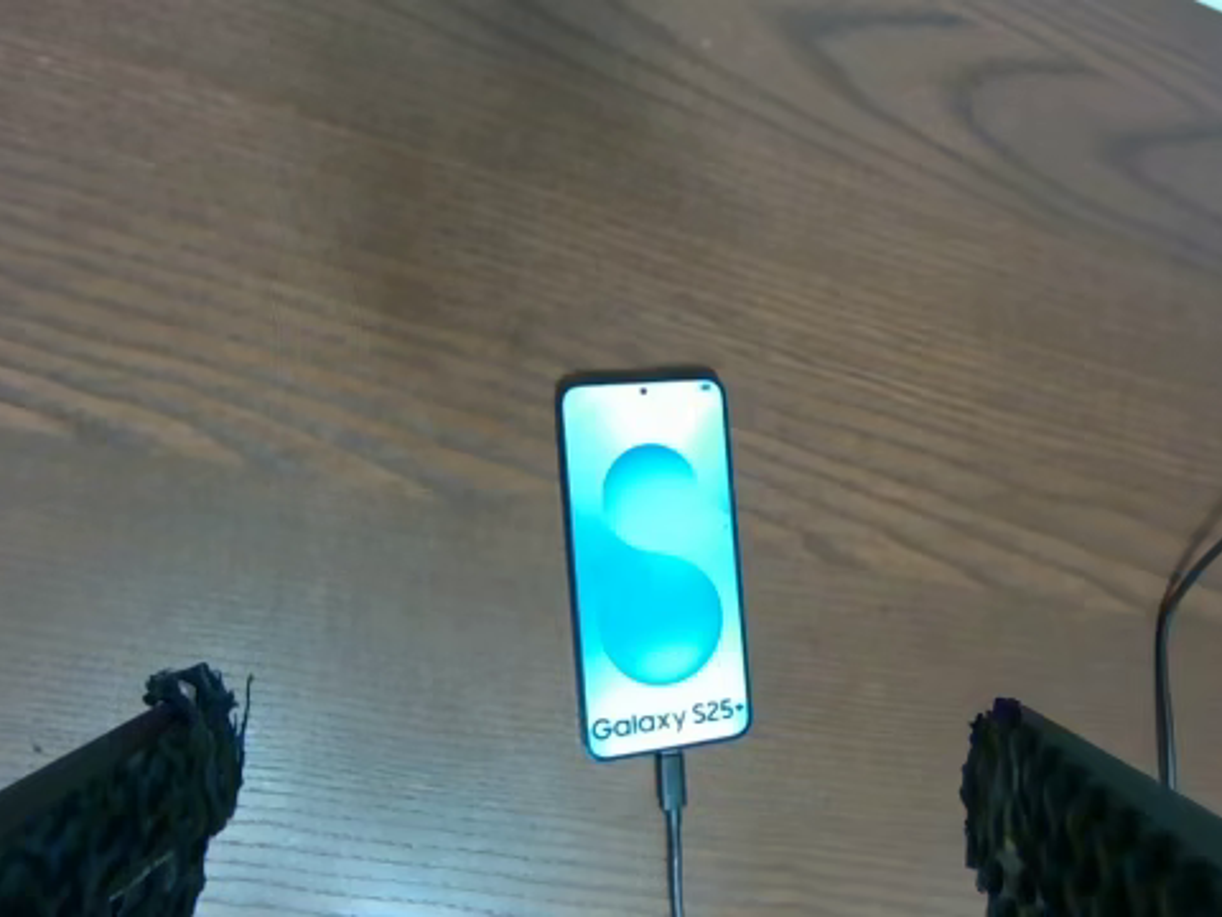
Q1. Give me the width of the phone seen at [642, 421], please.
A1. 3.0 inches

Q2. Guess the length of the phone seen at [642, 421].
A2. 6.3 inches

